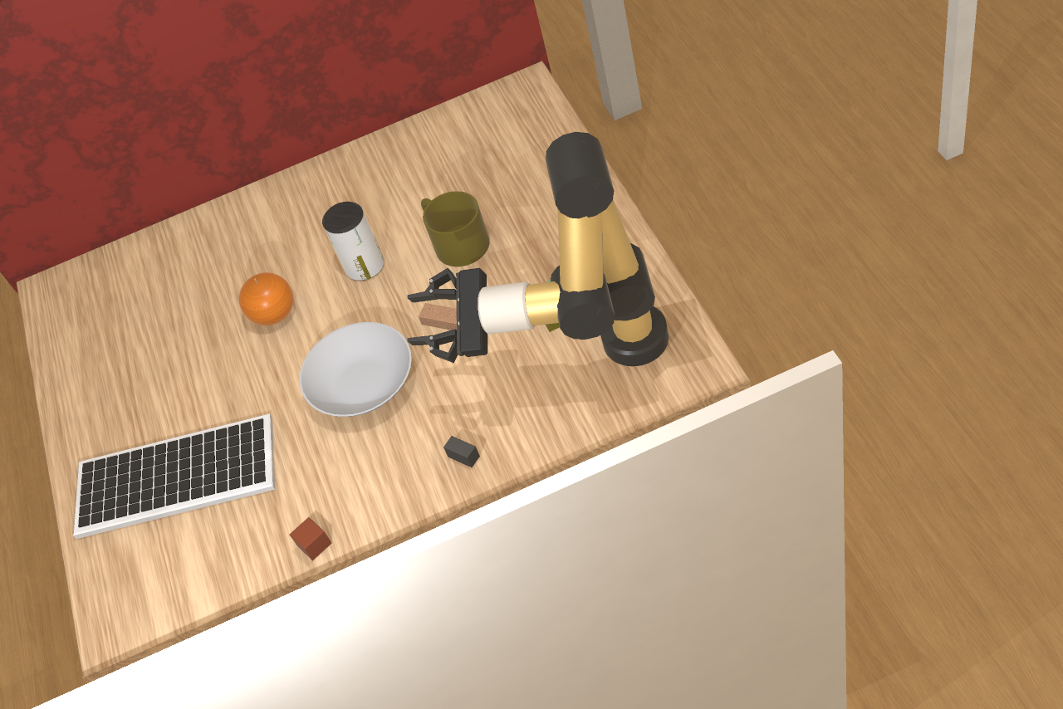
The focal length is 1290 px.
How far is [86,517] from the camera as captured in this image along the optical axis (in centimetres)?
187.3

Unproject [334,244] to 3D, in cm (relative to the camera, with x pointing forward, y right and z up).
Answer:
(200.7, -30.6, 17.1)

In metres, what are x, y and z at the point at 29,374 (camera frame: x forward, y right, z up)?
(3.367, -1.307, -0.051)

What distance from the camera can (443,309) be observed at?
6.468ft

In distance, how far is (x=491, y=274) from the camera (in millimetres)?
2023

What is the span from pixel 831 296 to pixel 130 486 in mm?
1731

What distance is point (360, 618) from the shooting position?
56.00 inches

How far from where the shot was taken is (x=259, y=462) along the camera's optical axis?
1.870m

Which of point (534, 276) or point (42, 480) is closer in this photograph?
point (534, 276)

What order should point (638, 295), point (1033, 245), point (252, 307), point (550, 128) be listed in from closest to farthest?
point (638, 295) < point (252, 307) < point (550, 128) < point (1033, 245)

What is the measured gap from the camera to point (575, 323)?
168.8cm

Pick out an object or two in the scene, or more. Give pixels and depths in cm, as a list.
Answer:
- cube [311,539]: 175.2 cm
- block [462,452]: 179.7 cm

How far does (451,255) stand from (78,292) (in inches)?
26.00

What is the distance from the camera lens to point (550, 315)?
5.591 feet

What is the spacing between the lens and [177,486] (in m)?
1.876

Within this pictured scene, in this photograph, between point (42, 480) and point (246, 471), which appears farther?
point (42, 480)

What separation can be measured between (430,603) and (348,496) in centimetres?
40.5

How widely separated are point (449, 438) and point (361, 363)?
23.0 cm
